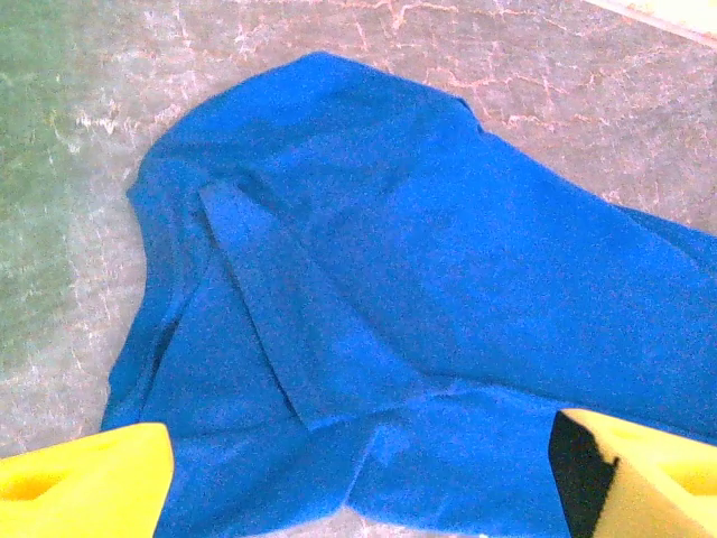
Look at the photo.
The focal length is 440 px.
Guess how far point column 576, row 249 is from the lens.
The range from the camera to point column 576, row 249 is 42.1 centimetres.
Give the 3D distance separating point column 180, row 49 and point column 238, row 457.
The distance of point column 180, row 49 from point column 238, row 457 is about 28.0 centimetres.
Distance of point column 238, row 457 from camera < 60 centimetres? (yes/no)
Yes
